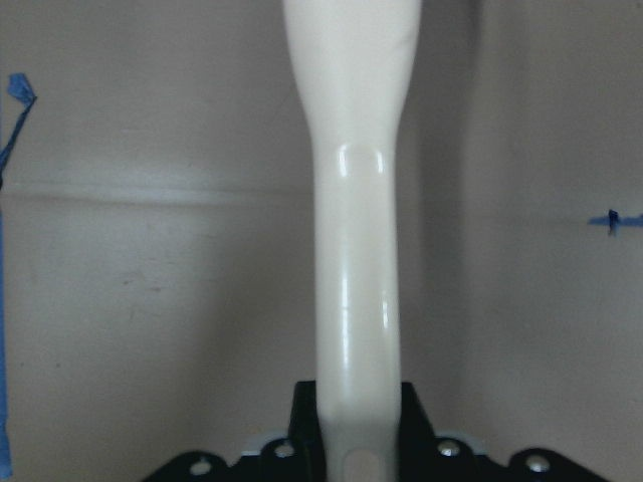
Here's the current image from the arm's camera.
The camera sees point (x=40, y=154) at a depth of 0.30 meters.
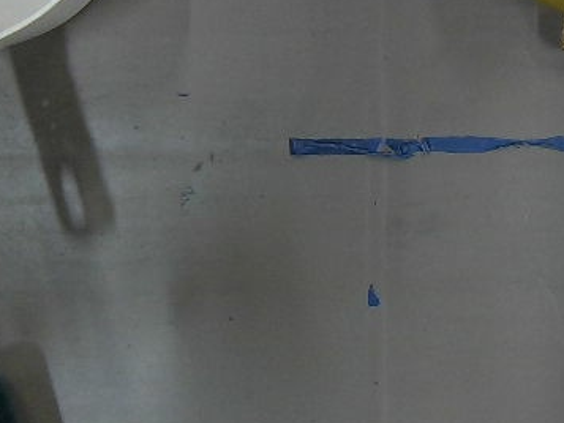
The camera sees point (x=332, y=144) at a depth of 0.45 meters.
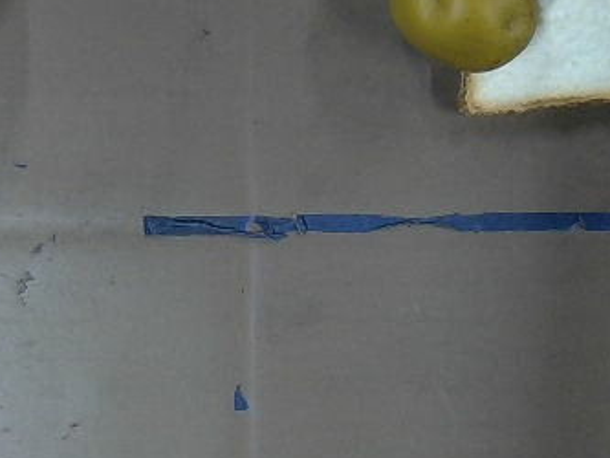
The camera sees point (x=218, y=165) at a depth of 0.45 meters.
